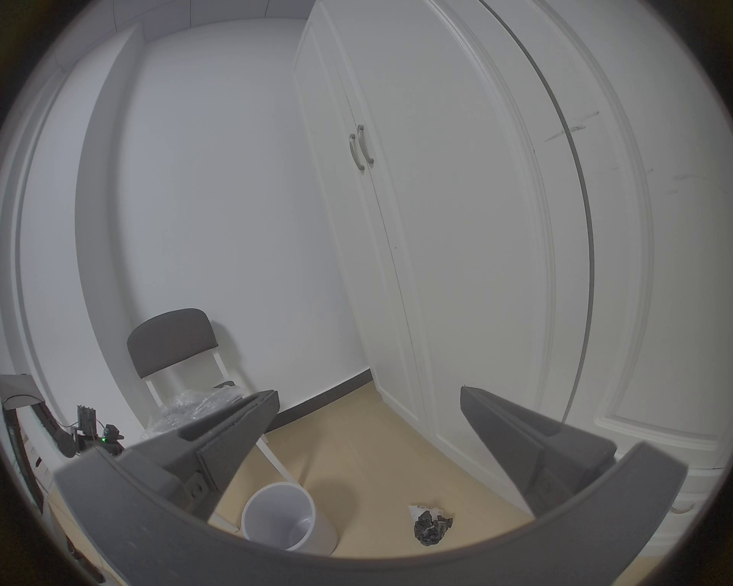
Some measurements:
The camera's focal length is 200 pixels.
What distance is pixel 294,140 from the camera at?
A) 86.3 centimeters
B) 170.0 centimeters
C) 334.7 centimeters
A
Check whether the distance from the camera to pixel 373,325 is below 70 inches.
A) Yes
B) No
A
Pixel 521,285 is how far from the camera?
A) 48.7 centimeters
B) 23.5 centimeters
B
